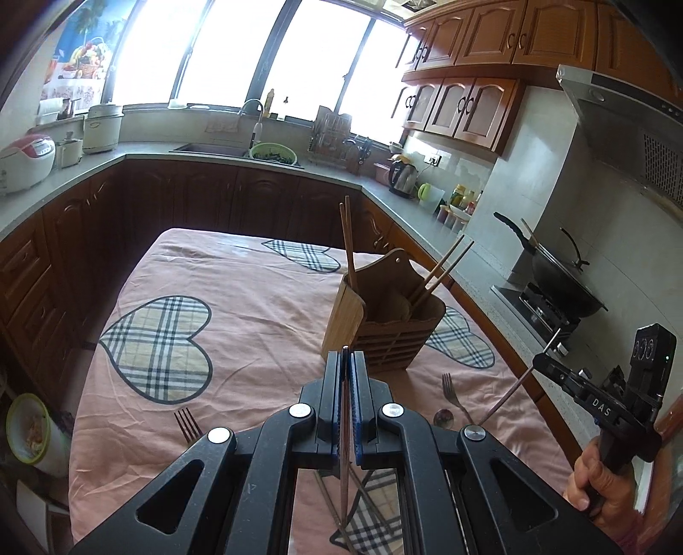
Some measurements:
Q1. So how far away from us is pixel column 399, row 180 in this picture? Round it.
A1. 174 cm

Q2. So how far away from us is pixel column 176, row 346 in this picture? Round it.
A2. 34 cm

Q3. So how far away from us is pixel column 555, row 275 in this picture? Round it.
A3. 67 cm

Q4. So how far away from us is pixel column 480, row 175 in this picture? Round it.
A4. 138 cm

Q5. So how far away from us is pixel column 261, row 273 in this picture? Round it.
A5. 57 cm

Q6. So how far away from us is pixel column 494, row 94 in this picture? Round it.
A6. 91 cm

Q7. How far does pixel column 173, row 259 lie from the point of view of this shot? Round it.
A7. 51 cm

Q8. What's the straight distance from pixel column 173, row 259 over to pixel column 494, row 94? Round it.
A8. 151 cm

